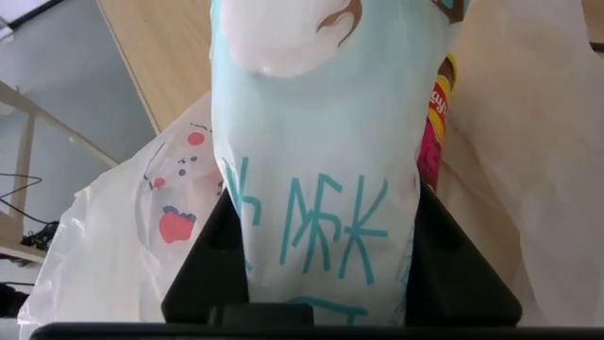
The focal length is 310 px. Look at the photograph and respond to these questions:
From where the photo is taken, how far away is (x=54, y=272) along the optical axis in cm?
15.8

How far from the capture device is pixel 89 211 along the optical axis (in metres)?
0.177

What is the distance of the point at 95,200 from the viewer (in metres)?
0.181

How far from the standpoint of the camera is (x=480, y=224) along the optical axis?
182 millimetres

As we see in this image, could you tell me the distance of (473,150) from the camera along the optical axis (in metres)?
0.202

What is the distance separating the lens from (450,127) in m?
0.214

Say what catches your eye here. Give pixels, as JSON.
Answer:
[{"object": "pack", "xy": [316, 170]}]
